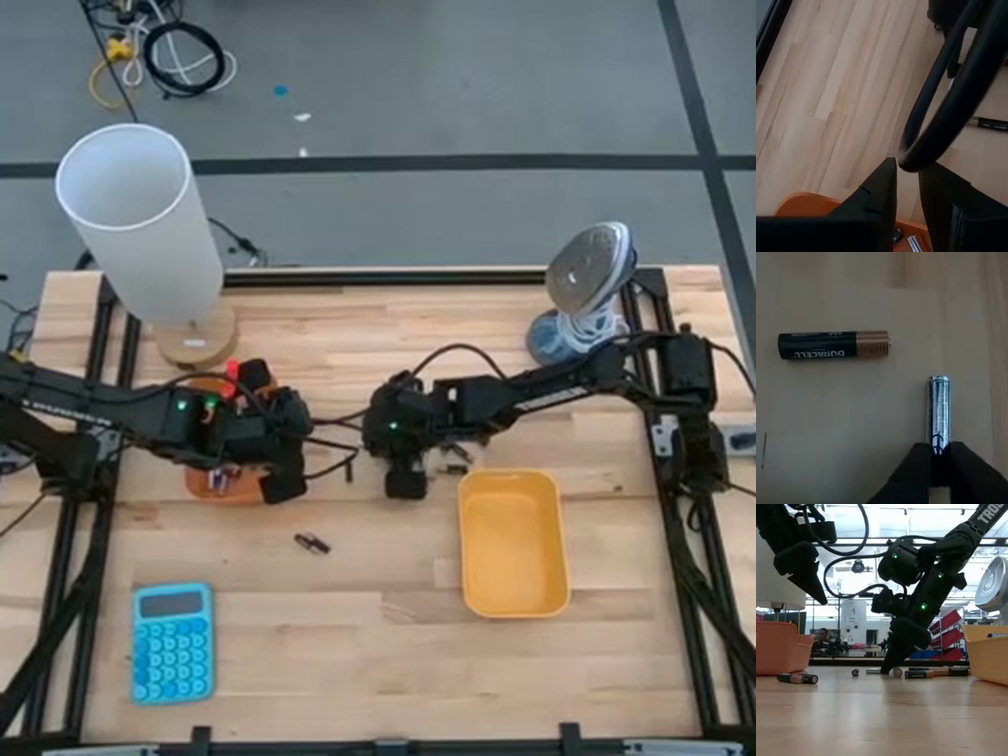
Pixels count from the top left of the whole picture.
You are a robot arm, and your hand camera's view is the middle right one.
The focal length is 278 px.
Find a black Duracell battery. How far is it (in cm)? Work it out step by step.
Pixel: (833, 346)
Edges: (778, 346), (890, 344)
Size in pixels = sqrt((890 - 778)^2 + (346 - 344)^2) = 112 px
True size: about 4.3 cm
Depth = focal length * true size / size in pixels = 278 * 4.3 / 112 = 10.7 cm
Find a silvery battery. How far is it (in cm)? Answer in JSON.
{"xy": [938, 414], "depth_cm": 10.9}
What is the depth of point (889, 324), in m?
0.119
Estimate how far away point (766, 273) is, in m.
0.117
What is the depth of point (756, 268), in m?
0.117
